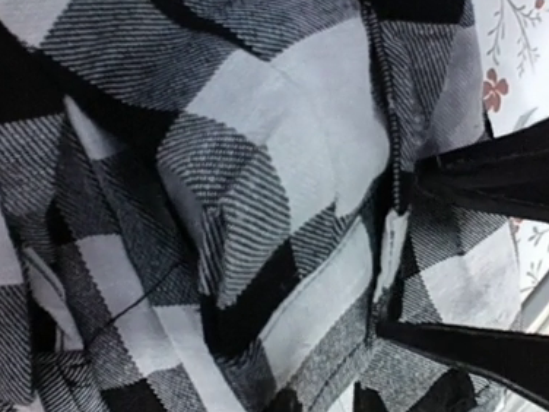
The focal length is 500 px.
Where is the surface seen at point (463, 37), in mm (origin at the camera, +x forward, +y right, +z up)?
(117, 49, 43)

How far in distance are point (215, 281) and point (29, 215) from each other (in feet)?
0.128

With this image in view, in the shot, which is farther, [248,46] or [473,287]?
[473,287]

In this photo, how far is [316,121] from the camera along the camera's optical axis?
91 millimetres

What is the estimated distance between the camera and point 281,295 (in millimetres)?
95

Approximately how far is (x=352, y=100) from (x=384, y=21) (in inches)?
1.03

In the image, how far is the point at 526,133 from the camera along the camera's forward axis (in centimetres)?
10.8

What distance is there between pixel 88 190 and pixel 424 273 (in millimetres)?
111

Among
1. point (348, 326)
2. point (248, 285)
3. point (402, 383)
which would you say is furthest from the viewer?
point (402, 383)

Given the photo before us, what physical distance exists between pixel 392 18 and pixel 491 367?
8.2 cm

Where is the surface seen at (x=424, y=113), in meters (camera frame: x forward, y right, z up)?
(0.121, 0.038, 0.023)

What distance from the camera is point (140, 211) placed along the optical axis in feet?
0.328

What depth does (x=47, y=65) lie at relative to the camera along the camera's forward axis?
0.078 meters

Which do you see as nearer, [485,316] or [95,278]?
[95,278]

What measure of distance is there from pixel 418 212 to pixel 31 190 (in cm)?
11.1

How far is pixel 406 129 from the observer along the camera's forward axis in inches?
4.70

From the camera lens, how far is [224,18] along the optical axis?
0.299ft

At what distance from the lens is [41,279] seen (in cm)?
9.8

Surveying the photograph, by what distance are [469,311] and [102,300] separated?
0.120 m

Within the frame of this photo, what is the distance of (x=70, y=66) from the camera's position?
82 mm

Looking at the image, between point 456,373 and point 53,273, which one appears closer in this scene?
point 53,273

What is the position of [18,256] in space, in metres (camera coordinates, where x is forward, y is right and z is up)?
(0.090, -0.051, -0.011)

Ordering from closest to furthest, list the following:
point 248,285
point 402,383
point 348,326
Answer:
point 248,285
point 348,326
point 402,383
